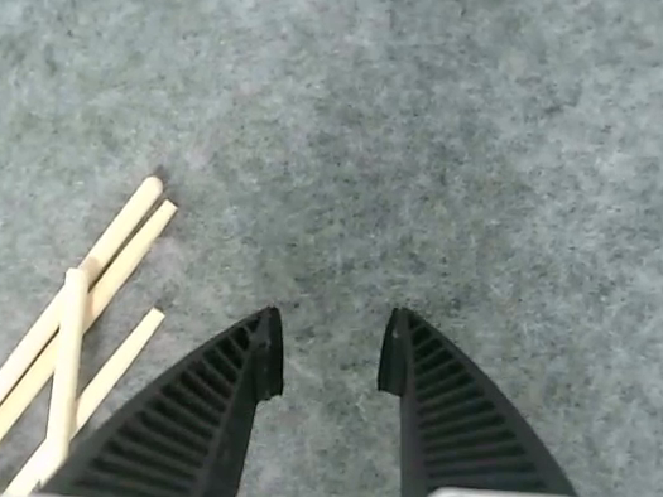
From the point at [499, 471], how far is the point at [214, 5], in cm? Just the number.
13.8
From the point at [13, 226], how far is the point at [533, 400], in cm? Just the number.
14.8
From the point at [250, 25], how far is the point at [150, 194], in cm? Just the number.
5.5
